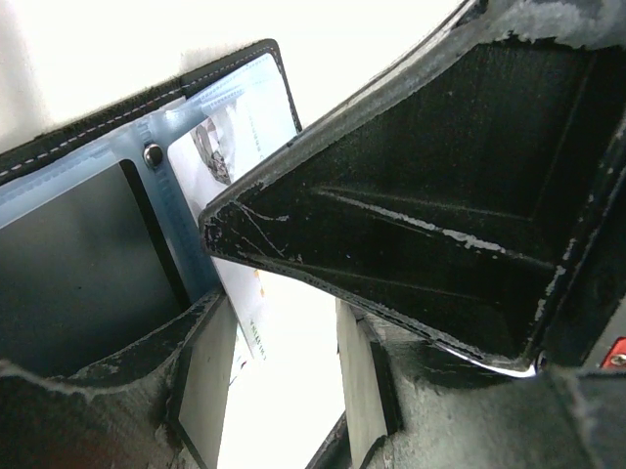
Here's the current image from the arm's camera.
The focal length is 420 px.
The z-distance from the camera to pixel 36,102 is 3.5 in.
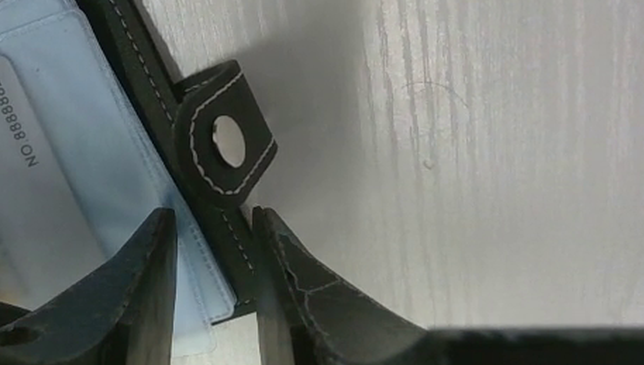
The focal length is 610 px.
The z-distance from the camera to pixel 68,216 is 5.8 in.
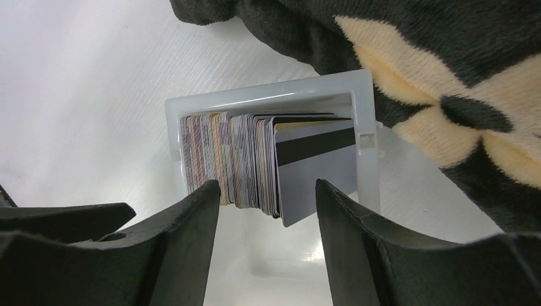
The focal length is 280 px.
The z-distance from the camera to pixel 261,121 is 6.0 in.
